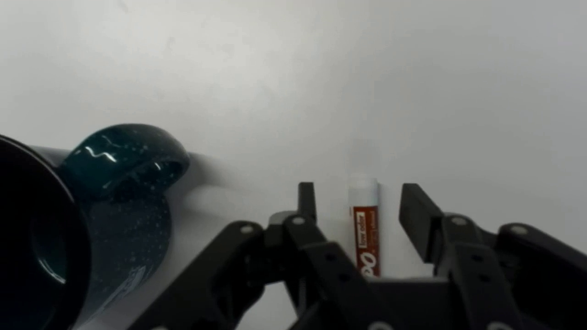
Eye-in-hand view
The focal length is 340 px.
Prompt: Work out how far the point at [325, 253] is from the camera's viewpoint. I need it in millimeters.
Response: around 98 mm

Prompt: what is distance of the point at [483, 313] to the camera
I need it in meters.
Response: around 0.073 m

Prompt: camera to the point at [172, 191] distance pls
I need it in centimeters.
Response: around 22.6 cm

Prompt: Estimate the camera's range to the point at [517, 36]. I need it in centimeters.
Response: around 21.7 cm

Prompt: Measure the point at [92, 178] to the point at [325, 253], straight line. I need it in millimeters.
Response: around 110 mm

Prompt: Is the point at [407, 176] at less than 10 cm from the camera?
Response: no

